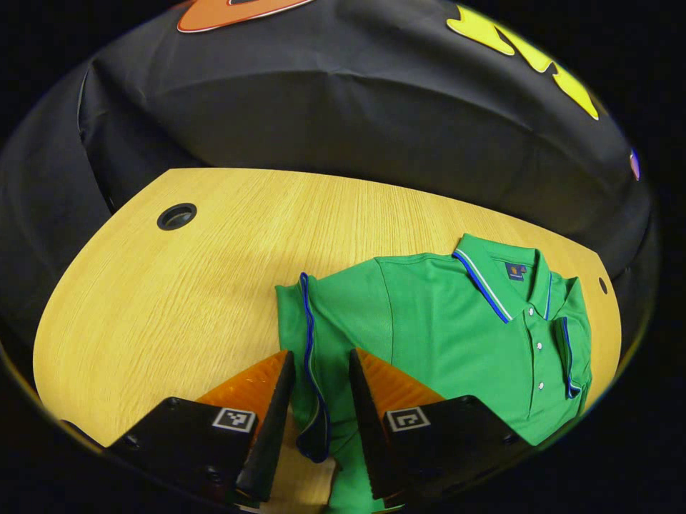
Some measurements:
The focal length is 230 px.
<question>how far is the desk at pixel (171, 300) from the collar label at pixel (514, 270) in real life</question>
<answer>36.9cm.</answer>
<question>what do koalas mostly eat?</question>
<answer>koalas mostly eat eucalyptus leaves.</answer>
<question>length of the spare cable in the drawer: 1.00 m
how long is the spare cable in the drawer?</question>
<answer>the spare cable in the drawer is 1.00 m long.</answer>
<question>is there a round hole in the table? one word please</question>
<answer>yes</answer>
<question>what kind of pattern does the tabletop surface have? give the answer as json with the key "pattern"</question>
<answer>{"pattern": "wood grain"}</answer>
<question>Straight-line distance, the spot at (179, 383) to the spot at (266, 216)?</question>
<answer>20.1cm.</answer>
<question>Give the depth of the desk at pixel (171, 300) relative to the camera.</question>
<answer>14.6cm.</answer>
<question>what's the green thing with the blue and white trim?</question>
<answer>a polo shirt</answer>
